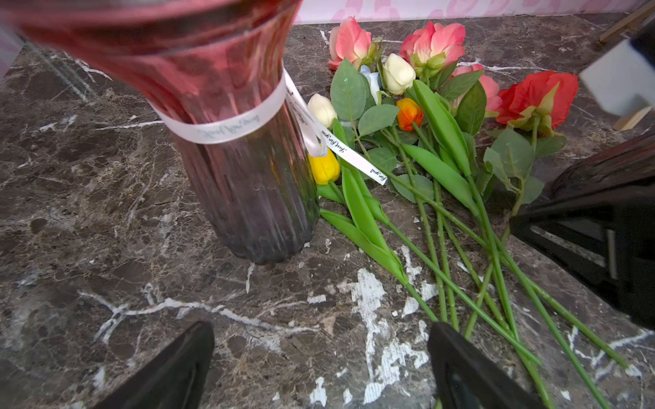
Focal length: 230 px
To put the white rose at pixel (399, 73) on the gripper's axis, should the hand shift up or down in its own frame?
Move the gripper up.
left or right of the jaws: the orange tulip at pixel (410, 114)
Looks like right.
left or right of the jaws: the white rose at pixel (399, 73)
Looks like right.
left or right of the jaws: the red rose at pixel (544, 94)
Looks like right.
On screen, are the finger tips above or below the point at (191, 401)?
The finger tips appear above the point at (191, 401) in the picture.
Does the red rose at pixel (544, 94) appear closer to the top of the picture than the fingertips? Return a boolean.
True.
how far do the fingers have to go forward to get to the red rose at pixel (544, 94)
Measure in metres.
That'd be 0.244 m.
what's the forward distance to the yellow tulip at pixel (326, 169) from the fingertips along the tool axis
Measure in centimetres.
Around 17.3 cm forward.
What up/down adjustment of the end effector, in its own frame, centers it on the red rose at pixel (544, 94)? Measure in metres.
Move 0.073 m up.
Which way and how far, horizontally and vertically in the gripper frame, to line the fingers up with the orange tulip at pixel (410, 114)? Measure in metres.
Shift 0.111 m right and 0.053 m up.
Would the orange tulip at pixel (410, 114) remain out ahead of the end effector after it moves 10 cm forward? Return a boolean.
True
